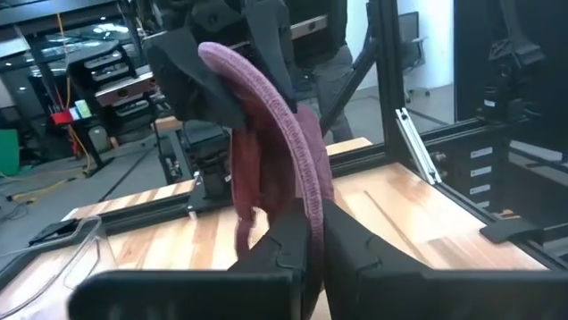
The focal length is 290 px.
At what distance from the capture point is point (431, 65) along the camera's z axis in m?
3.575

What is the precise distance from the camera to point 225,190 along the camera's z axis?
0.565 meters

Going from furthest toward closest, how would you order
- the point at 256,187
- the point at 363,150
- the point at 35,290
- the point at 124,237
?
1. the point at 363,150
2. the point at 124,237
3. the point at 35,290
4. the point at 256,187

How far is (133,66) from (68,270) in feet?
0.799

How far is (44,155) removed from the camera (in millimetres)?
4662

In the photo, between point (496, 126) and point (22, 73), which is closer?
point (496, 126)

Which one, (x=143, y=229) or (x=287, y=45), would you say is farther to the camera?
(x=143, y=229)

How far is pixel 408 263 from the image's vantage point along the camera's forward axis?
0.060 metres

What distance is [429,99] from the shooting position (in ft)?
11.708

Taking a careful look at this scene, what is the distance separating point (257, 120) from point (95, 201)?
3618 mm

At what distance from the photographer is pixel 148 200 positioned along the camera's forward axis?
0.676 m

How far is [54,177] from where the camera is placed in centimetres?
420.9

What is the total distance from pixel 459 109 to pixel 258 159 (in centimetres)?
324.2

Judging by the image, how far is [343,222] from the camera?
0.083 meters

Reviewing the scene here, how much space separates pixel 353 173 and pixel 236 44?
0.424 m

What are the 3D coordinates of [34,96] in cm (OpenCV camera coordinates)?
(-377.0, -95.1, 435.1)

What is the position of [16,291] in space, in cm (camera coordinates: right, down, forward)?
(-42.2, 20.8, 45.4)

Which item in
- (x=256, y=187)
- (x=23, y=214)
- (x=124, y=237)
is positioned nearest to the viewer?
(x=256, y=187)

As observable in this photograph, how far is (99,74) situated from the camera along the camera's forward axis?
18.2 cm

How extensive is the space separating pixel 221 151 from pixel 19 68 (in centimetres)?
541.8

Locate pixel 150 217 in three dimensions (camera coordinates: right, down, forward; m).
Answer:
(-0.262, 0.113, 0.566)

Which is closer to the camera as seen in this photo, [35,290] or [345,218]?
[345,218]

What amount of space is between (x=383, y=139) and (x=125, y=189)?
10.877 ft
